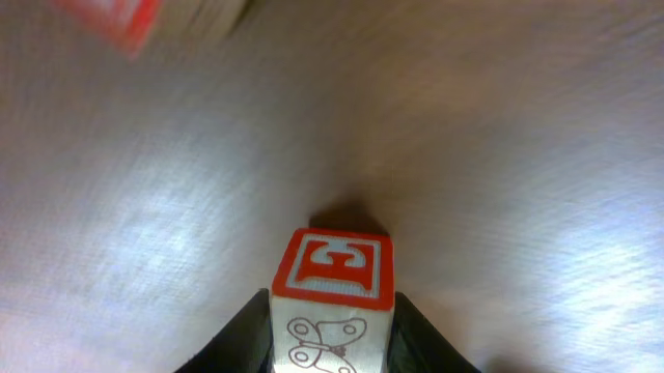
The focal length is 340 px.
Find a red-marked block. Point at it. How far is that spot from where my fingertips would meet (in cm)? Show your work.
Where the fingertips would meet: pixel (328, 309), depth ≈ 9.5 cm
Red-marked block: pixel (335, 270), depth ≈ 9.0 cm
Forward = object depth - fingertip depth = 9.0 - 9.5 = -0.5 cm
Right of the fingertips ≈ 0.2 cm
Down from the fingertips ≈ -1.2 cm
Total distance = √(forward² + right² + down²) = √((-0.5)² + 0.2² + (-1.2)²) = 1.3 cm
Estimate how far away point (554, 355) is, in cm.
10.6
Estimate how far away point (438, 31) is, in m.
0.074
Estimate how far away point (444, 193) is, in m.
0.090
